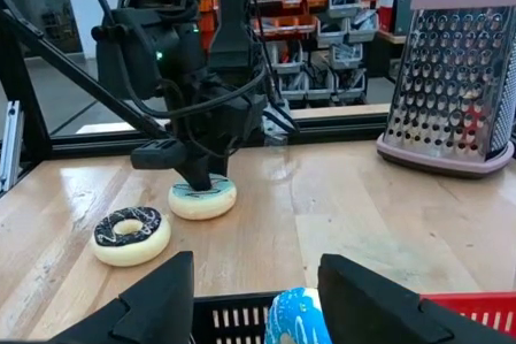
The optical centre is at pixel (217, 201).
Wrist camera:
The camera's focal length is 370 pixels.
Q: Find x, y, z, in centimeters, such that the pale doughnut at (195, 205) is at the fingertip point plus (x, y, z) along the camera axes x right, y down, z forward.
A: [-3.7, -1.5, 32.1]
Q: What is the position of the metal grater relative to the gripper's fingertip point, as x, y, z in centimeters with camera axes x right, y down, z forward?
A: [26.7, -9.9, 34.1]
